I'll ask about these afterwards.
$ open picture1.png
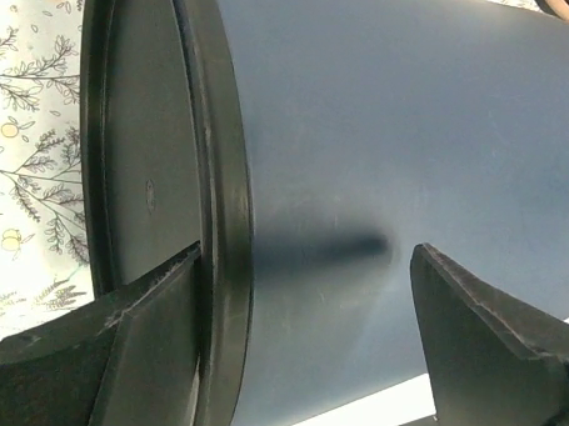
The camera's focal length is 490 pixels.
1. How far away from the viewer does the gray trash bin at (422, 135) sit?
around 15.2 centimeters
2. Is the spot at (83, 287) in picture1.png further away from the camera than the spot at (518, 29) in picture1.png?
yep
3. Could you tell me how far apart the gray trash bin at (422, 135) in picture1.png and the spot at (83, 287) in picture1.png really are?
around 25.7 centimeters
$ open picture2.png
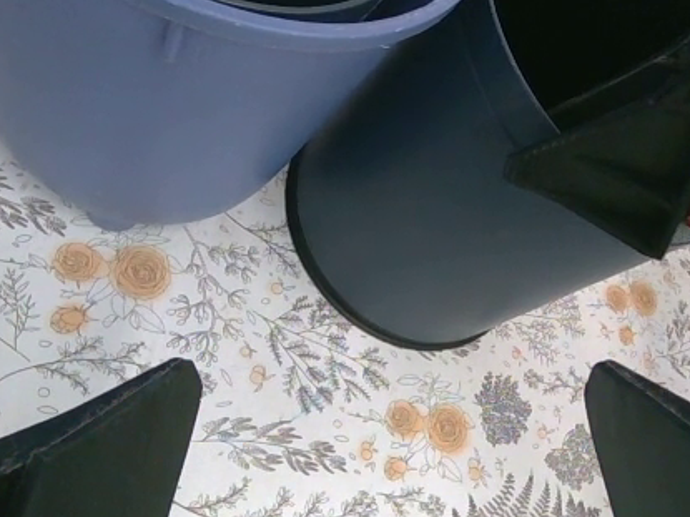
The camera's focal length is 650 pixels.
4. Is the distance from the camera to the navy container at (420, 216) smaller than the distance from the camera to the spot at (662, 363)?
yep
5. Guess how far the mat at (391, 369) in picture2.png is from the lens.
around 51.0 centimeters
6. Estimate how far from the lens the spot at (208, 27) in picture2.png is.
around 22.5 centimeters
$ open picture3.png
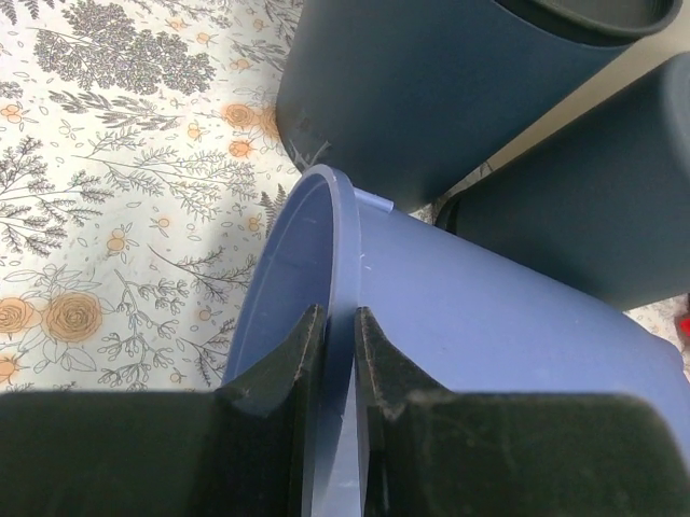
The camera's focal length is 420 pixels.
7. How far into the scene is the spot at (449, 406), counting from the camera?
around 3.3 centimeters
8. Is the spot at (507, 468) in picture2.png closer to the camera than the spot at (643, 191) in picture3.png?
nope
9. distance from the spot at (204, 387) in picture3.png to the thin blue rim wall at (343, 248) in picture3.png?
around 23.7 centimeters
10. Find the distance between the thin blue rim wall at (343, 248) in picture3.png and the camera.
around 15.7 centimeters
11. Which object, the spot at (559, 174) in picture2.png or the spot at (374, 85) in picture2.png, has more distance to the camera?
the spot at (374, 85) in picture2.png
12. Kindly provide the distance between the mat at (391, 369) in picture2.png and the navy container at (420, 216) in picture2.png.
around 17.2 centimeters
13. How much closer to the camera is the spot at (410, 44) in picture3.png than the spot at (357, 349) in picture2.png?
24.9 centimeters
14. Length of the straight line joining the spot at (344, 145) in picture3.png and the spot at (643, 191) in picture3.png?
around 22.1 centimeters
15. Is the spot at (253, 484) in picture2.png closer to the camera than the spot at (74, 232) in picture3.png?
nope
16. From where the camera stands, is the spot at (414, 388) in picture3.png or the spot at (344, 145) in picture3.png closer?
the spot at (414, 388) in picture3.png
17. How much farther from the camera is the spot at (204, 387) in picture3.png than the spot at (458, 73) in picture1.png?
17.0 centimeters
